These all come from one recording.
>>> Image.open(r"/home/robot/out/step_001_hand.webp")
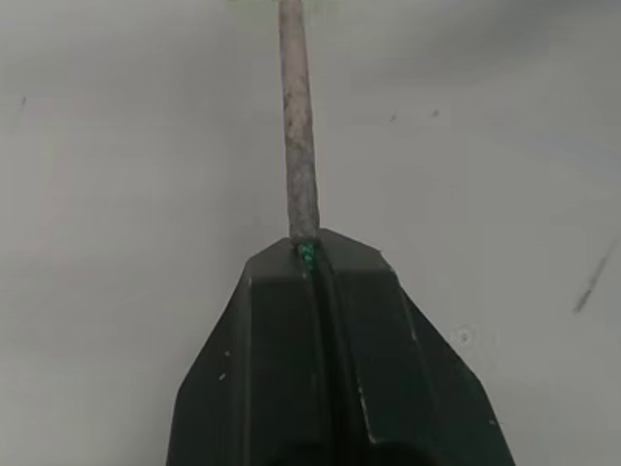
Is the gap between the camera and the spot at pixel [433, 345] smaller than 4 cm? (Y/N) N
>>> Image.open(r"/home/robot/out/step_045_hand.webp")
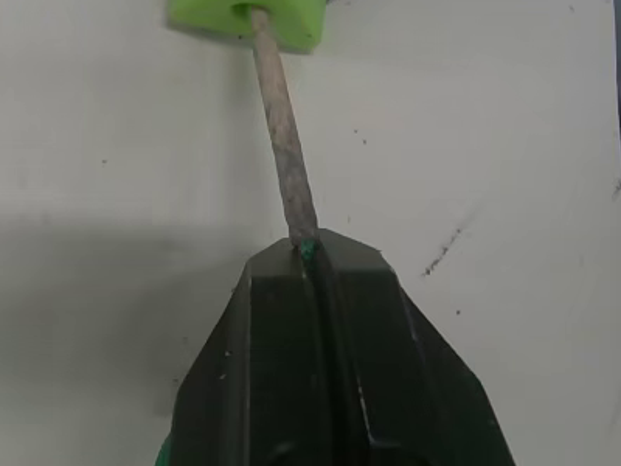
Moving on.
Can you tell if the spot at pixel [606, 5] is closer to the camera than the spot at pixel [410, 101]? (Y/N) N
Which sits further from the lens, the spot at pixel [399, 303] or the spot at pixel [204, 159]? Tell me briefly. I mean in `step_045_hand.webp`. My answer is the spot at pixel [204, 159].
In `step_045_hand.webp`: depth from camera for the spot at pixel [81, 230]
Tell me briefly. Looks like 11.3 cm.
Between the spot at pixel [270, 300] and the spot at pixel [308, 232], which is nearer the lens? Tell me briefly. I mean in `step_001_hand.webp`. The spot at pixel [270, 300] is closer to the camera.
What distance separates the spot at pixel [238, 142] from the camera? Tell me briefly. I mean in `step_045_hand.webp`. Estimated at 12.1 cm.
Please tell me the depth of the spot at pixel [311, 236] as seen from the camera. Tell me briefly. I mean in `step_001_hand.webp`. Somewhere near 9.2 cm.
